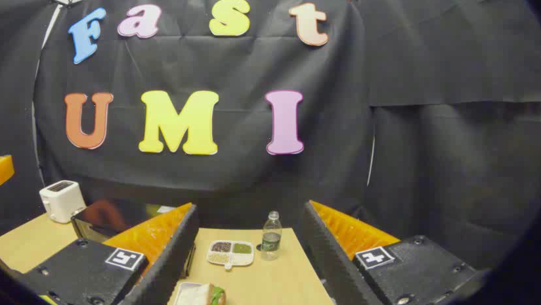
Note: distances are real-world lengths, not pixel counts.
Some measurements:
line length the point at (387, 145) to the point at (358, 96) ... 30 centimetres
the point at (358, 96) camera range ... 94 centimetres
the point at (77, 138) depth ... 74 centimetres
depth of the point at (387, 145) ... 86 centimetres
